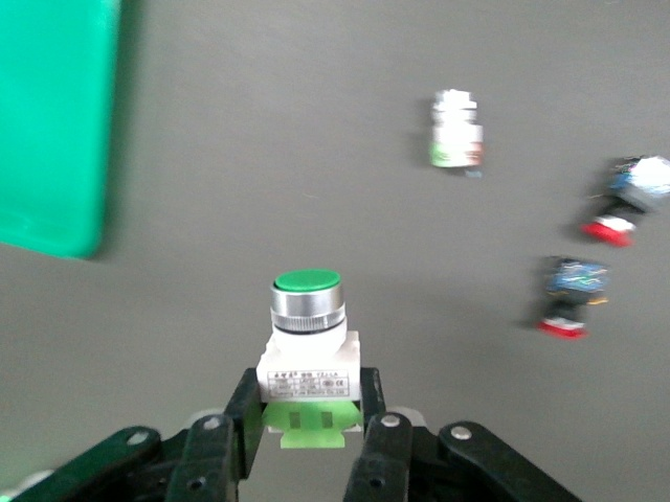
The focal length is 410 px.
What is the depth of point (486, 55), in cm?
35.6
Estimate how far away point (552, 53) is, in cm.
35.2
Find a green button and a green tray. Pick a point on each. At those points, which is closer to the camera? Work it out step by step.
Green button: pixel (310, 279), depth ≈ 15.0 cm
Green tray: pixel (57, 42), depth ≈ 37.9 cm
Depths: 15.0 < 37.9
Closer to the camera: green button
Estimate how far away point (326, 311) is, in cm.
14.1
